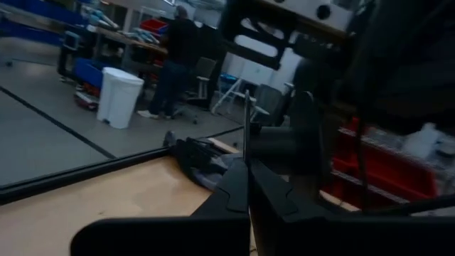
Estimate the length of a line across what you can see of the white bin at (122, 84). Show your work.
Real span ≈ 36.5 cm
Edges: (101, 93), (134, 105)
Apparent span = √((134 - 101)² + (105 - 93)²) = 35 px
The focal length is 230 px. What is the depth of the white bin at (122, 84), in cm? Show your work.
Distance = focal length × real span / apparent span = 230 × 36.5 / 35 = 239.9 cm
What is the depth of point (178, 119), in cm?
371.9
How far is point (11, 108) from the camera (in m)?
2.173
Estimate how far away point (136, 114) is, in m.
3.266
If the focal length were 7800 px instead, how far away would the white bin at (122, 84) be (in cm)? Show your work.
Distance = focal length × real span / apparent span = 7800 × 36.5 / 35 = 8134.3 cm
